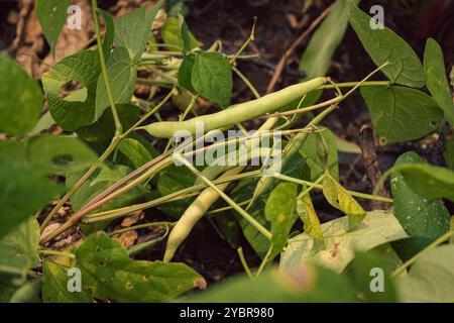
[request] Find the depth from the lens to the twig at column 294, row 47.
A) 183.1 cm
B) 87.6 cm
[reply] B) 87.6 cm
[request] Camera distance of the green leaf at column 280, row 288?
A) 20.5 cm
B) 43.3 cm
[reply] B) 43.3 cm
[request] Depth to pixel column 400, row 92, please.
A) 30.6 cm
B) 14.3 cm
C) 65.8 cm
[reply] C) 65.8 cm
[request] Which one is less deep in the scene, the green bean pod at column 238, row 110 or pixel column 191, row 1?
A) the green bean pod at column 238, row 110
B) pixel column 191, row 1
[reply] A) the green bean pod at column 238, row 110
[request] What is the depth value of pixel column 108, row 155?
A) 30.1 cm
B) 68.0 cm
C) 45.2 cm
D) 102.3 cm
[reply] B) 68.0 cm
